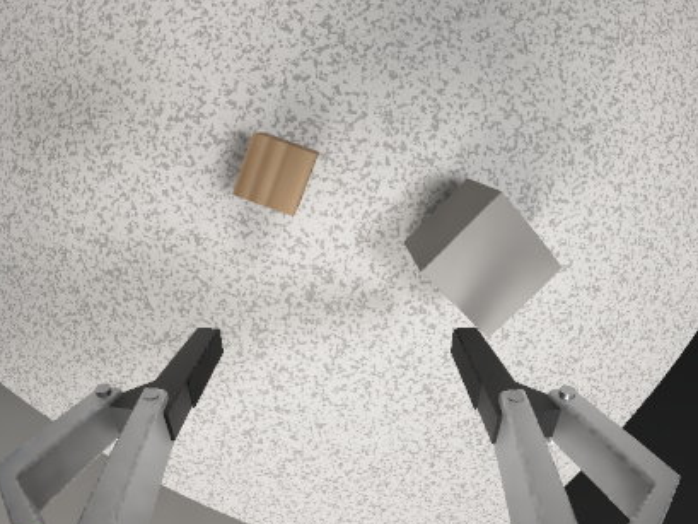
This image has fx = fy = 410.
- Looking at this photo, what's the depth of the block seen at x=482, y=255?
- Looks like 0.131 m.
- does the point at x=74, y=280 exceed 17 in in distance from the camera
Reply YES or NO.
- NO
